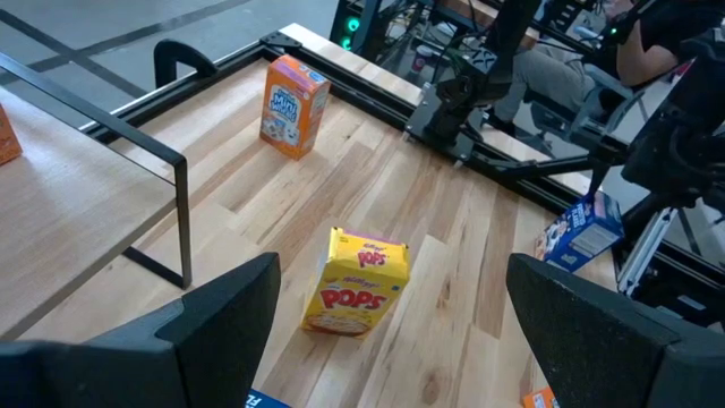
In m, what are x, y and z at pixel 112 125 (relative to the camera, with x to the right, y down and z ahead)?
(-0.168, -0.055, 0.242)

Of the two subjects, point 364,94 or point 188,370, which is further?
point 364,94

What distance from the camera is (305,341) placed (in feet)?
1.224

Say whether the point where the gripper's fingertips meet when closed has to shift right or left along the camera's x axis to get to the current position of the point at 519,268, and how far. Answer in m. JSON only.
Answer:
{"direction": "right", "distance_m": 0.032}

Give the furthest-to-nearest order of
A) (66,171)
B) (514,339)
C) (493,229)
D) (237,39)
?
(237,39) > (493,229) > (514,339) > (66,171)

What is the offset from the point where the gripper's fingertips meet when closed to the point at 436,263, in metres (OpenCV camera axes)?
(0.087, 0.057, 0.389)

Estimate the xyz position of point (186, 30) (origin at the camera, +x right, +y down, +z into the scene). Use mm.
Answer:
(-1115, -1106, 2272)

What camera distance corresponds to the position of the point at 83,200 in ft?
0.778

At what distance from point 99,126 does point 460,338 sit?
496mm

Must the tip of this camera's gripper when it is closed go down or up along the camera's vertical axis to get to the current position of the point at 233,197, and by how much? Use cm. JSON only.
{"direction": "up", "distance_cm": 3.1}

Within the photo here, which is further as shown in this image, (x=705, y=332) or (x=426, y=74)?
(x=426, y=74)

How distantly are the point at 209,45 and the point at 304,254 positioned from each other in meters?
2.248

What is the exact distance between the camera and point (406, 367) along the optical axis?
389 mm

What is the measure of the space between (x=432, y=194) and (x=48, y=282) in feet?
1.593

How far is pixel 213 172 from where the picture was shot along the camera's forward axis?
47.8 cm

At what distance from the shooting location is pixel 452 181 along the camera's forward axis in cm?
63.0

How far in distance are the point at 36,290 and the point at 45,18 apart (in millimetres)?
2538

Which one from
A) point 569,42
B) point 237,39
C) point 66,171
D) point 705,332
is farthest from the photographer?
point 237,39

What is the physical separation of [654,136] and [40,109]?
1.860ft

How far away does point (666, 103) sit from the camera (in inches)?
15.47

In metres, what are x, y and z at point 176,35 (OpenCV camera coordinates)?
(-1.143, -1.038, 2.203)

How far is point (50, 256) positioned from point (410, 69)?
2.524 meters

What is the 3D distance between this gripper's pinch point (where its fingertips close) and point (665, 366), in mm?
65

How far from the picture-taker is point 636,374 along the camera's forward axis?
0.204ft

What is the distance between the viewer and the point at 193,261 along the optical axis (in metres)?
0.391

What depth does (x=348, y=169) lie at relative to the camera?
1.853 ft

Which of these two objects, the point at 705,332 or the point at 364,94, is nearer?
the point at 705,332
